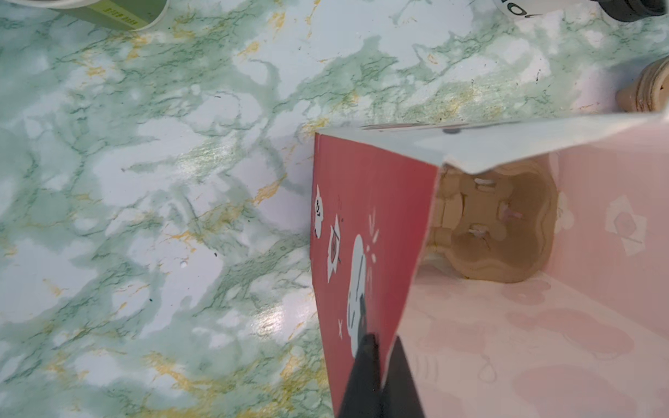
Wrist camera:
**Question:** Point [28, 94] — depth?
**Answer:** Close to 0.303 m.

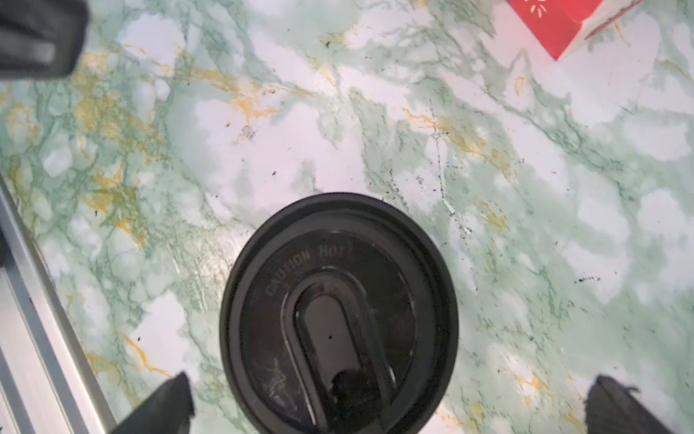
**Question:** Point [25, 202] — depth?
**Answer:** Close to 0.324 m.

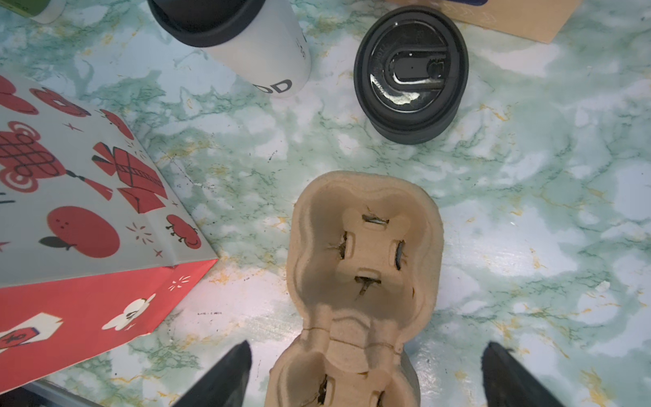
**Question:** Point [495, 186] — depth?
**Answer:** Close to 0.215 m.

